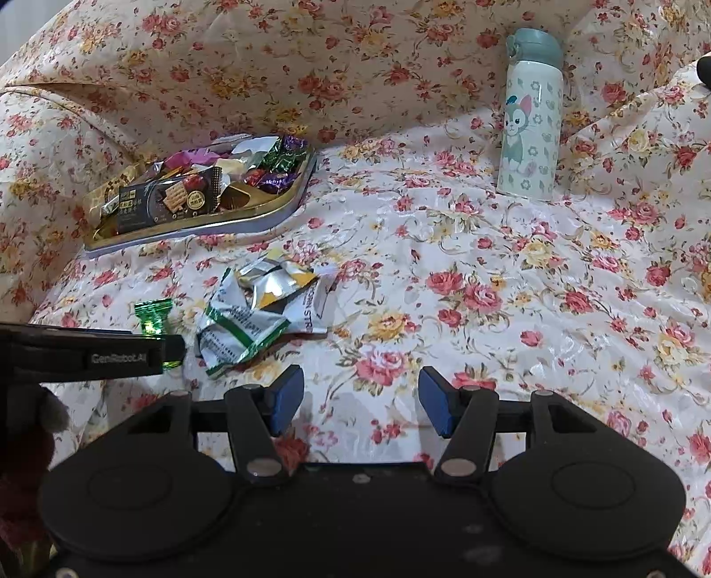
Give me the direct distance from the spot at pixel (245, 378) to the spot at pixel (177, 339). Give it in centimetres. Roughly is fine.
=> 6
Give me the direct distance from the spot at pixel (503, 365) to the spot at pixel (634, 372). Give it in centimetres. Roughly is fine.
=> 10
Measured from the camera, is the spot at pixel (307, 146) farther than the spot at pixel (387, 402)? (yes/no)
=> yes
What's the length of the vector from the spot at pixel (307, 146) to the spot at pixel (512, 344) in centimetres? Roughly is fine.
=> 34
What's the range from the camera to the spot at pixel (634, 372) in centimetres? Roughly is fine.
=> 16
